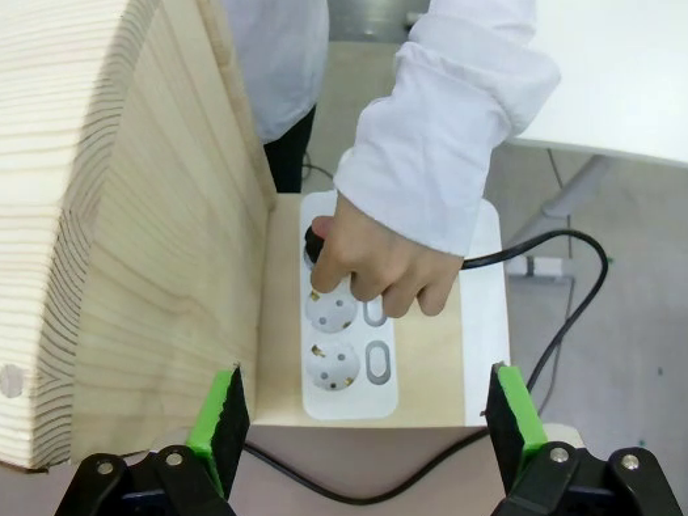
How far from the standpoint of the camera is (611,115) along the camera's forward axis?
0.523 meters

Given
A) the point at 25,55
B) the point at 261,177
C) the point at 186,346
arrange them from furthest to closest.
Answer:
the point at 261,177 → the point at 186,346 → the point at 25,55

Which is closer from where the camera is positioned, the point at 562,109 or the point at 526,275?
the point at 562,109

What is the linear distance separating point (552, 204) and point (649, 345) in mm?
795

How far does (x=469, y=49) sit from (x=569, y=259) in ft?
4.255

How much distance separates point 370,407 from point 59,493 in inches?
13.27

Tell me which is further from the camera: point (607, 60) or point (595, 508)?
point (607, 60)

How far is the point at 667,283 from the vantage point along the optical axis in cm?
135.1

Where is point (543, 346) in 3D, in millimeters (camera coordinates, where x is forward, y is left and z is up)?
(1299, -586, -263)

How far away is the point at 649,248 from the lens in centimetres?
138.9

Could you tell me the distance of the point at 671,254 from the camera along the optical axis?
138.3 centimetres

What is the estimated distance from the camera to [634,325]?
131.1 cm

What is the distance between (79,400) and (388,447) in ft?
1.109

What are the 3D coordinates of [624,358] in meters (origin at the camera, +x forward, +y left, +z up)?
(1.281, -0.874, -0.317)

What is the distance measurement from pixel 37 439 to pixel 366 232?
0.216 metres

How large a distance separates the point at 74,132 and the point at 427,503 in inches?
15.89

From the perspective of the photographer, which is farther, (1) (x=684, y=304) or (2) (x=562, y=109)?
(1) (x=684, y=304)

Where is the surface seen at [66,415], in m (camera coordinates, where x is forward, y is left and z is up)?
(0.101, 0.070, -0.040)

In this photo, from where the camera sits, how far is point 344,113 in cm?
154.8

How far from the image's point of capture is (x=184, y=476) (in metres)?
0.090

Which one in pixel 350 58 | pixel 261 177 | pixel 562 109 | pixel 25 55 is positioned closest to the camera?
pixel 25 55

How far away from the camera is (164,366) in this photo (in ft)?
0.570

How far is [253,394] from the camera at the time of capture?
14.13 inches
